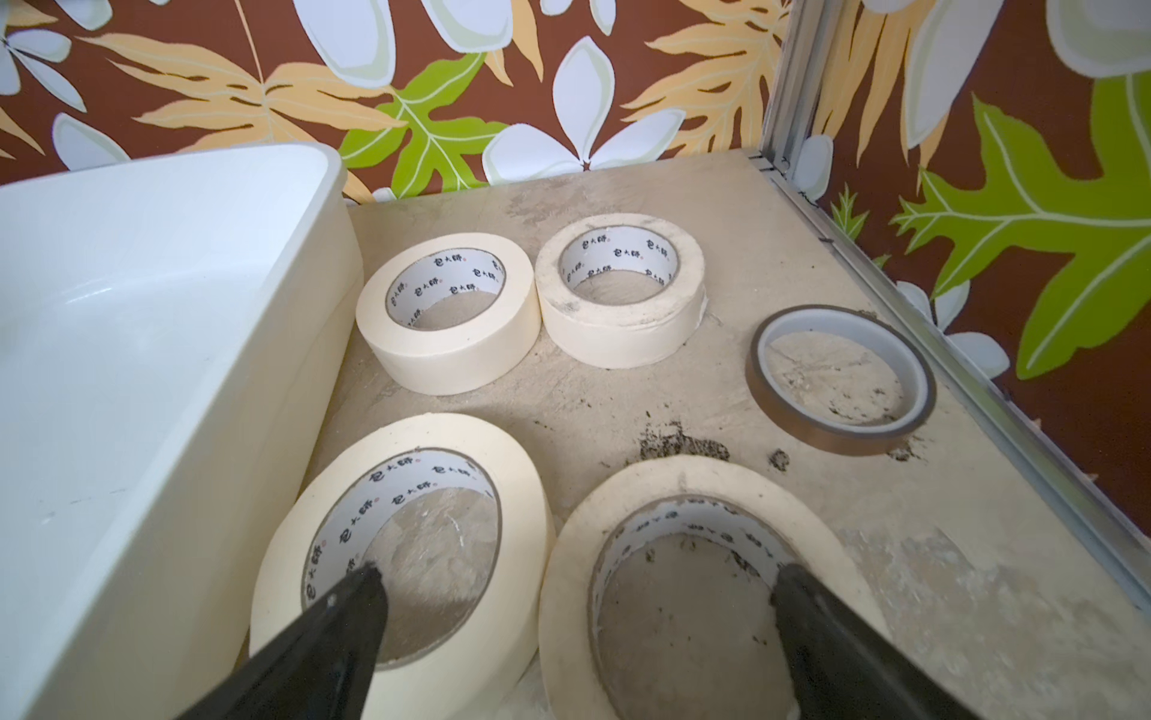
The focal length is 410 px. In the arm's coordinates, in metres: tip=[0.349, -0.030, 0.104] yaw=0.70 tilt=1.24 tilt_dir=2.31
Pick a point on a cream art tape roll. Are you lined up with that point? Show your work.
Cream art tape roll: pixel (437, 451)
Spot straight below the gripper: (591, 650)
Gap right in the image: about -0.071 m
Gap up in the image: about 0.074 m
Image right, in the arm's axes = (cos(yaw), sin(yaw)) = (cos(0.70), sin(0.70)) = (0.765, 0.644)
Image up, in the arm's axes = (-sin(yaw), cos(yaw)) = (-0.644, 0.765)
Move = gap right * image right + gap up * image up = -0.071 * (0.765, 0.644) + 0.074 * (-0.644, 0.765) = (-0.102, 0.011) m
New position = tip + move = (0.349, -0.030) + (-0.102, 0.011) = (0.247, -0.019) m
Distance to move = sqrt((-0.102)^2 + 0.011^2) = 0.103 m
Lined up (within 0.02 m)? 0.103 >= 0.02, so no
